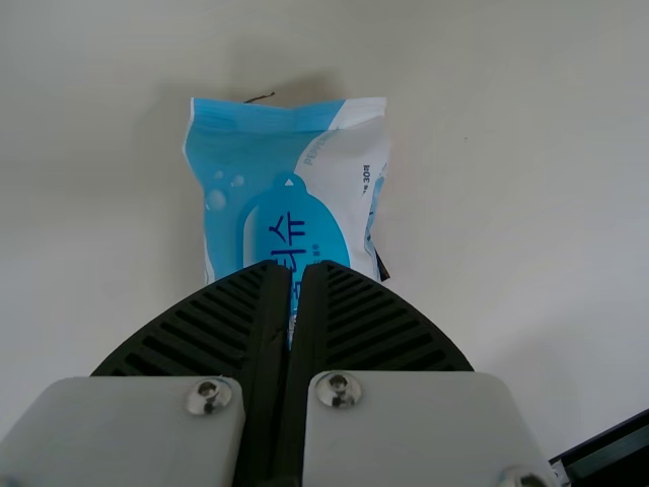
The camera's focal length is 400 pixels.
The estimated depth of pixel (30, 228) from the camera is 197 mm.
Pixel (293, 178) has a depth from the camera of 143 mm.
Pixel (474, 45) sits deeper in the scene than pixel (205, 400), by 122 mm.
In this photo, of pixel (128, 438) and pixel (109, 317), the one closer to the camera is pixel (128, 438).
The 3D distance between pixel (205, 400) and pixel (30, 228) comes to 188 mm.
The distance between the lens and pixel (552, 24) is 184 mm.
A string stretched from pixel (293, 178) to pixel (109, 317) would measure 139 mm.
